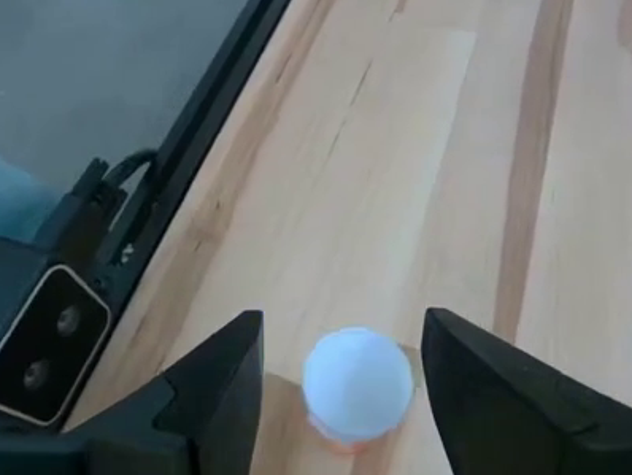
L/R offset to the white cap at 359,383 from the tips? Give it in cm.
0.4 cm to the right
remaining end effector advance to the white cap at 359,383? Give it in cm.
0.7 cm
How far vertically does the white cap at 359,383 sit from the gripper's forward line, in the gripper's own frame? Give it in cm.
1.8 cm down
